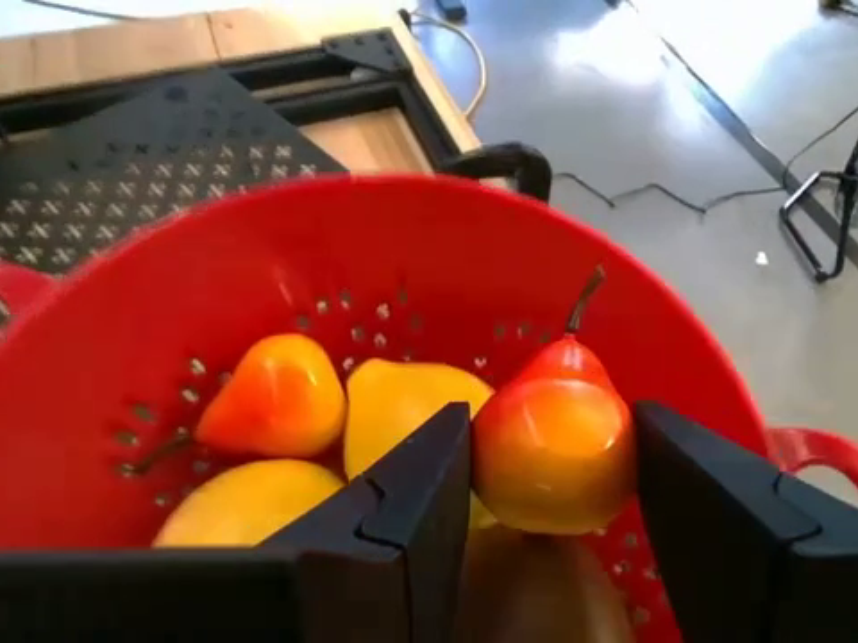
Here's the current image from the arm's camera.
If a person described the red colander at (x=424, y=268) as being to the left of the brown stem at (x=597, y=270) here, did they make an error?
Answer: no
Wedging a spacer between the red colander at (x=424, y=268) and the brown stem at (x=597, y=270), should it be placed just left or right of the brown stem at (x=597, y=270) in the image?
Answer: left
